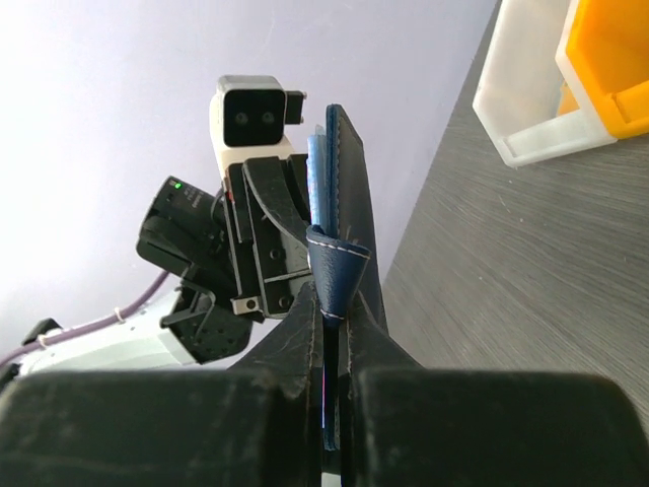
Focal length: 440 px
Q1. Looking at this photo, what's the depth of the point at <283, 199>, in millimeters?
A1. 258 mm

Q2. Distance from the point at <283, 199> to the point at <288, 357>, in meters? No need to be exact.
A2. 0.18 m

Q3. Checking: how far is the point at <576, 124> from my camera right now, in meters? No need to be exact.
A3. 0.29 m

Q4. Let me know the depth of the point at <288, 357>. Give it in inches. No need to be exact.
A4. 3 in

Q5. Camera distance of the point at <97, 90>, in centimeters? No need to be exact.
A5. 66 cm

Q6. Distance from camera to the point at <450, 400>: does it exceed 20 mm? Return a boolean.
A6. True

